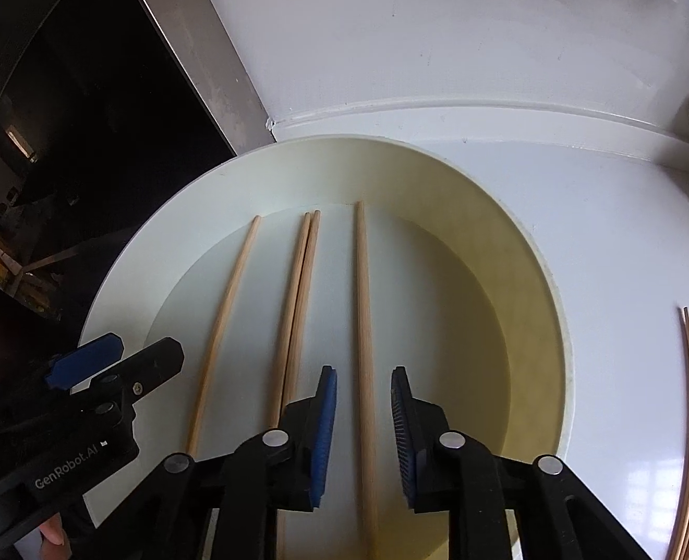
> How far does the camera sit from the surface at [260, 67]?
25 centimeters or so.
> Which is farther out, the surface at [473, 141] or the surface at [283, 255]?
The surface at [473, 141] is more distant.
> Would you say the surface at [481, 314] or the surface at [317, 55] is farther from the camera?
It's the surface at [317, 55].
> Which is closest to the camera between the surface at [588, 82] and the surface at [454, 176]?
The surface at [454, 176] is closer to the camera.
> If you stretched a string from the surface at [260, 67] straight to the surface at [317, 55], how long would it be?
I'd say 6 centimeters.
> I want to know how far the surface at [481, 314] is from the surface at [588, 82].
I'd say 25 centimeters.
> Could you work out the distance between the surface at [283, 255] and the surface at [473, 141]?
My estimate is 21 centimeters.
